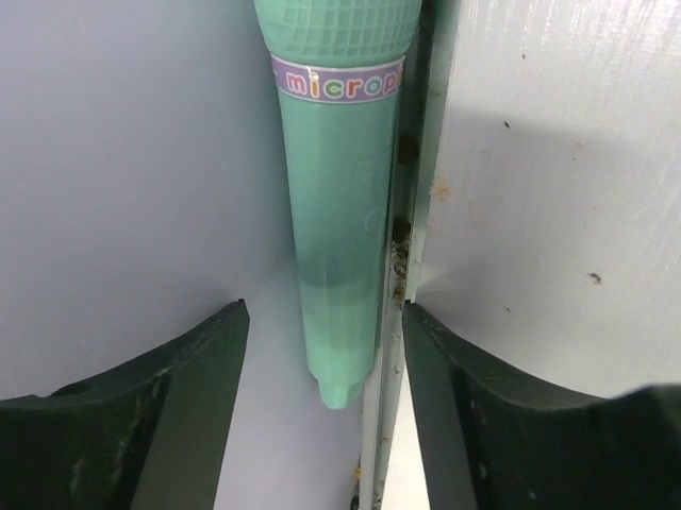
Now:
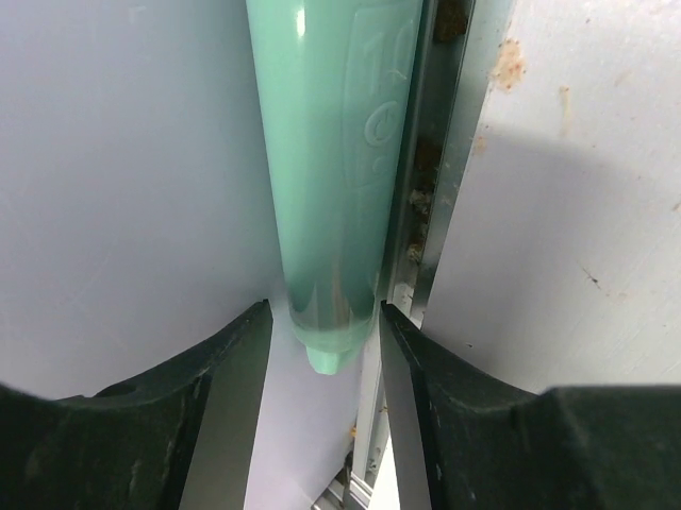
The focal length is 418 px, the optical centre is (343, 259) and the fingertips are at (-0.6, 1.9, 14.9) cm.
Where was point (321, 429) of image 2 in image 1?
[327, 475]
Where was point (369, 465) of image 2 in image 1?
[375, 501]
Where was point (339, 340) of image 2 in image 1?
[349, 372]
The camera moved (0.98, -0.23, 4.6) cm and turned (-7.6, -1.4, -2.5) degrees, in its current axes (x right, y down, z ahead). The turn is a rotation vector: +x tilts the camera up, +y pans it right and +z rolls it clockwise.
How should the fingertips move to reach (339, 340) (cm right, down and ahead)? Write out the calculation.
Match in image 1: (349, 372)
Lens distortion: small
Corrected for the turn = (349, 372) rotated by (7.6, 1.4, 2.5) degrees = (355, 315)
Parallax in y = 315 − 340 = -25 px
Pixels from centre = 315 − 259 = 56 px
Depth = (focal length × move down − pixels from centre × move ahead) ÷ parallax = (418 × (-0.23) − 56 × 4.6) ÷ (-25) = (-96.14 − 257.6) ÷ (-25) = -353.74 ÷ (-25) = 14.1 cm
Right of the camera = (x − centre x) × depth ÷ focal length = (339 − 343) × 14.1 ÷ 418 = -0.1 cm
Down from the camera = (y − centre y) × depth ÷ focal length = (340 − 259) × 14.1 ÷ 418 = 2.7 cm
From the fingertips = (right, down, depth) − fingertips = (-0.1, 2.7, 14.1) − (-0.6, 1.9, 14.9) = (0.5, 0.8, -0.8) cm
Between the fingers? yes
